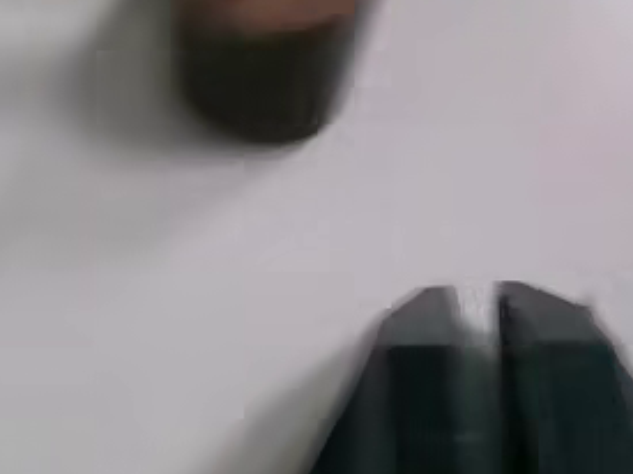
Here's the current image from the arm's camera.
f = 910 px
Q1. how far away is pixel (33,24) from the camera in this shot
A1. 13.5 centimetres, roughly.

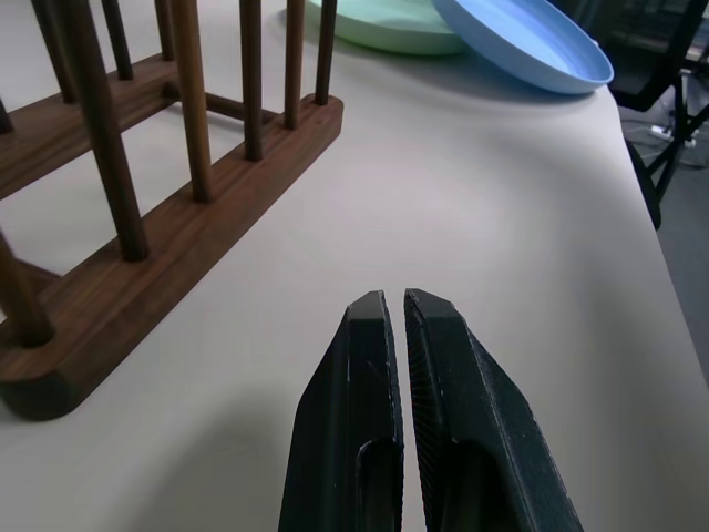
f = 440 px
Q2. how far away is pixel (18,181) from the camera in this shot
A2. 19.3 centimetres, roughly.

